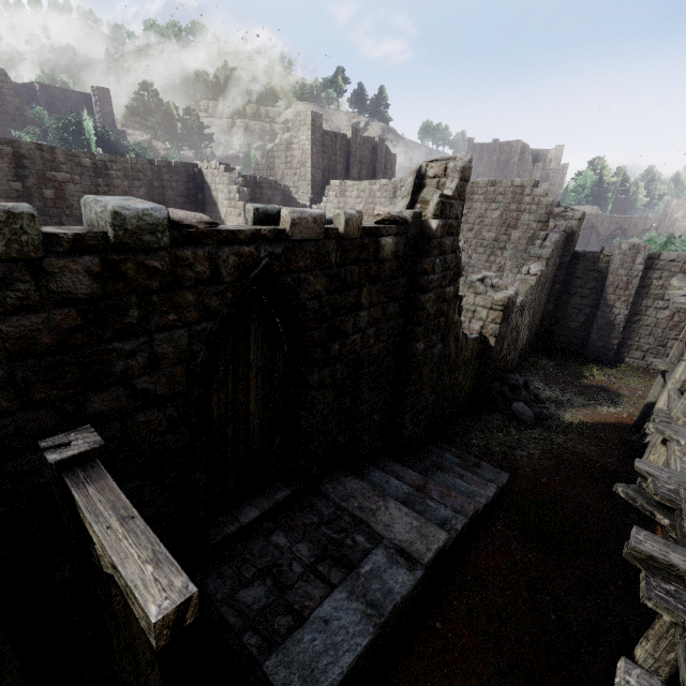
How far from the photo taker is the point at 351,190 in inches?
1026

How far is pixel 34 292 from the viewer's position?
263cm

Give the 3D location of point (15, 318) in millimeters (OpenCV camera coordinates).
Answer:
(-2486, -183, 2604)

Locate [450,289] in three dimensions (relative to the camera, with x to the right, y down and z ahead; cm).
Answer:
(246, -121, 782)

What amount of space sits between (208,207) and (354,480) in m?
21.3

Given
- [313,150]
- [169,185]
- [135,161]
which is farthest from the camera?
[313,150]

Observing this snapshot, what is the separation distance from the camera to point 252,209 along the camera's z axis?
4.38 meters

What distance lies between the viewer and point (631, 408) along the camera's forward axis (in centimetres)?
1388

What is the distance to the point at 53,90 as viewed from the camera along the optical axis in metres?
37.2

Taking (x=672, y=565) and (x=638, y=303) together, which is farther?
(x=638, y=303)

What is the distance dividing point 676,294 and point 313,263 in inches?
387

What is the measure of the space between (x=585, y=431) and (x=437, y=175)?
10386 mm

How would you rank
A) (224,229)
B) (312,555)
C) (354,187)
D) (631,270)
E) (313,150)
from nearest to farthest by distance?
1. (224,229)
2. (312,555)
3. (631,270)
4. (354,187)
5. (313,150)

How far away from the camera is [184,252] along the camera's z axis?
11.1ft

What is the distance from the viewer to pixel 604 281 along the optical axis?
18.4 m

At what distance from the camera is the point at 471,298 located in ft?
39.3

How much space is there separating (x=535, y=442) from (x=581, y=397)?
5355 millimetres

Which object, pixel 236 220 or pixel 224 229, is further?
pixel 236 220

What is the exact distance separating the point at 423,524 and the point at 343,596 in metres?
1.81

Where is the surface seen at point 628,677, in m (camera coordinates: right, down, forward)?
(2.80, 3.28, 3.36)

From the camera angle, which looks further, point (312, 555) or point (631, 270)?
point (631, 270)

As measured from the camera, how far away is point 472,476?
27.6 feet

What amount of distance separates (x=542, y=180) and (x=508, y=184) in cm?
6736
